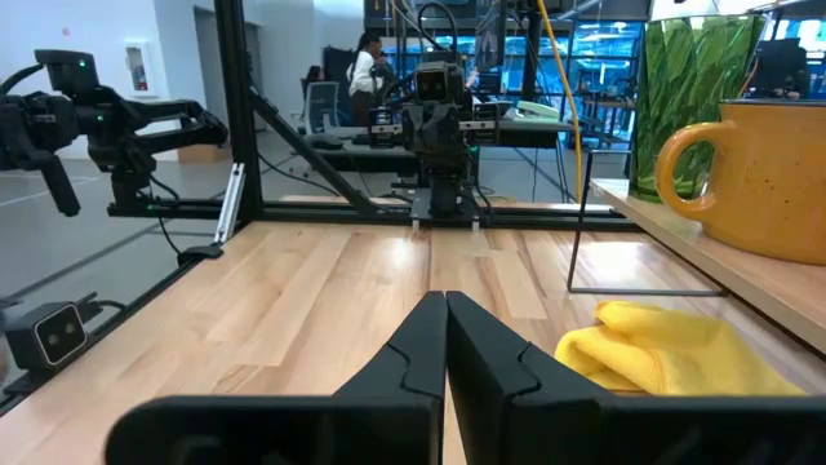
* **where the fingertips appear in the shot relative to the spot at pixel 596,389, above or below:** above
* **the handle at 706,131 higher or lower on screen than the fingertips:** higher
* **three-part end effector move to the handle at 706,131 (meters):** right by 0.19 / up by 0.02 / forward by 0.19
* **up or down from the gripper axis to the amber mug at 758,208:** down
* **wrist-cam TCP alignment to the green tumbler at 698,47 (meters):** right by 0.23 / up by 0.08
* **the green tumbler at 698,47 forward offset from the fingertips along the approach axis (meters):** 0.28
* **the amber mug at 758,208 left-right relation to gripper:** right
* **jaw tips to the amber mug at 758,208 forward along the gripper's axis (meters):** 0.16
